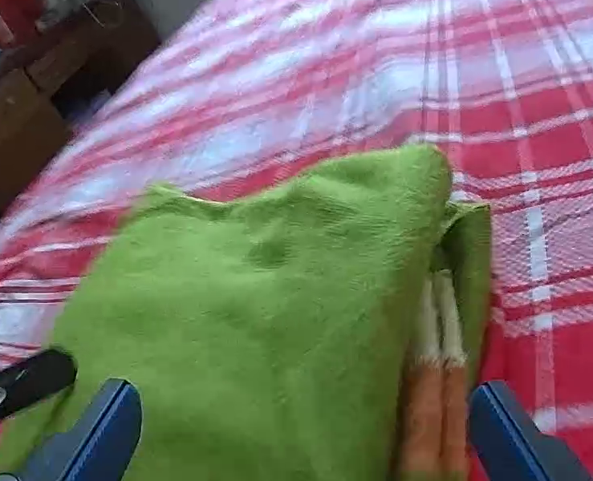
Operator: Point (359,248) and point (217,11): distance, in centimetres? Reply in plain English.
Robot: The distance separating point (359,248) and point (217,11) is roughly 97.0 centimetres.
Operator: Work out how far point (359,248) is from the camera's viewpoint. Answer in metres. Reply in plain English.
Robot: In camera coordinates, point (359,248) has a depth of 0.182 metres.
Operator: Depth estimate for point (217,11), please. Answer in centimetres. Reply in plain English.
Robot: The z-distance from the camera to point (217,11) is 98.7 centimetres.
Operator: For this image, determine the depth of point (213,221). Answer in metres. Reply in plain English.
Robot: The z-distance from the camera to point (213,221) is 0.269 metres.
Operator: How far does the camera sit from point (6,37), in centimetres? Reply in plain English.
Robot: Point (6,37) appears at a camera distance of 181.7 centimetres.
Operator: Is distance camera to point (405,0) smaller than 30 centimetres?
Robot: no
